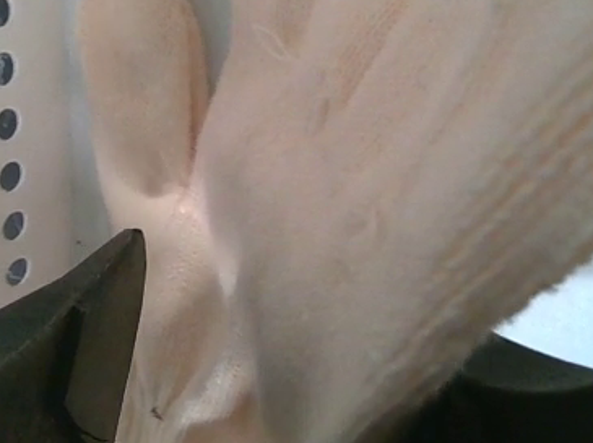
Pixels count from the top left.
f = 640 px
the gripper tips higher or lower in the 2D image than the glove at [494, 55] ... lower
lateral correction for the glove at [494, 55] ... 35 millimeters to the right
